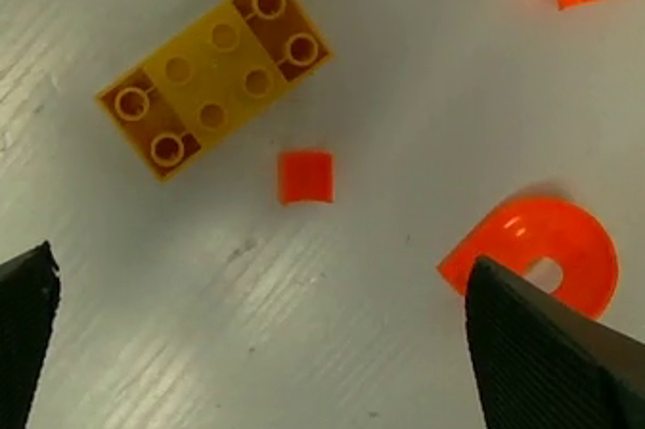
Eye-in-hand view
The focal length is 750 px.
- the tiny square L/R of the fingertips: right
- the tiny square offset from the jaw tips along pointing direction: 0.071 meters
